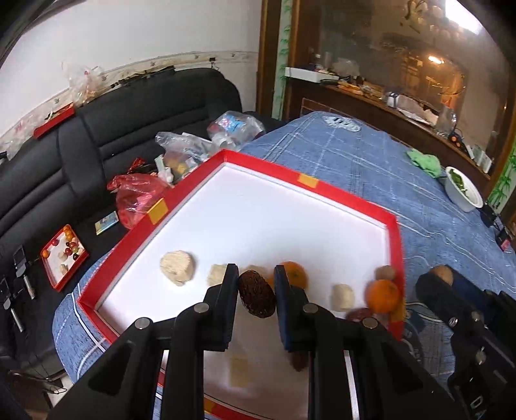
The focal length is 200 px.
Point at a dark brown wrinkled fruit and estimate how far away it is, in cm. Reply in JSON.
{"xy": [256, 296], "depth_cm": 10.2}
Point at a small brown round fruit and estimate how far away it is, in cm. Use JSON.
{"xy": [385, 273], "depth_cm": 16.1}
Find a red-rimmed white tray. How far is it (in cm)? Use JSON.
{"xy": [351, 198], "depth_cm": 22.0}
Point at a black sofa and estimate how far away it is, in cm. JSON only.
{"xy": [129, 109], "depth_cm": 63.5}
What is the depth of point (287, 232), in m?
0.20
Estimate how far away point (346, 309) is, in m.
0.14
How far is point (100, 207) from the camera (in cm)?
63.3
